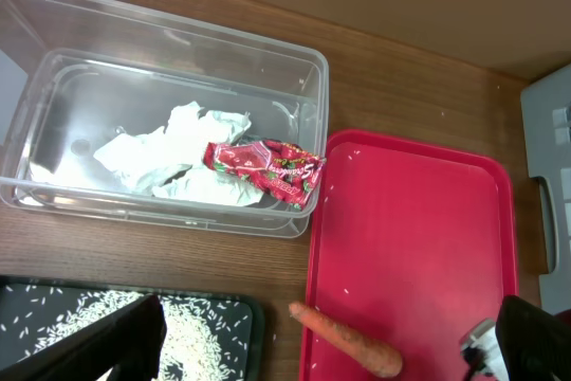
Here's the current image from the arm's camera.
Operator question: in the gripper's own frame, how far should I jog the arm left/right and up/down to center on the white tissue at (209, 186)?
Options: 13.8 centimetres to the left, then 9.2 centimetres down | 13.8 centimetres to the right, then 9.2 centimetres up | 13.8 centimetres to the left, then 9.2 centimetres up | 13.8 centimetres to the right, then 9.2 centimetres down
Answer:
13.8 centimetres to the left, then 9.2 centimetres down
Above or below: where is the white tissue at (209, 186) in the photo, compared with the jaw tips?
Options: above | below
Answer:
above
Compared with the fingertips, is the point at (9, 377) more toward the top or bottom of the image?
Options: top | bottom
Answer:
bottom
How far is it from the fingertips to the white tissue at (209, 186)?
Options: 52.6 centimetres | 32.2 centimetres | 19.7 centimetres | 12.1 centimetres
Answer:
32.2 centimetres
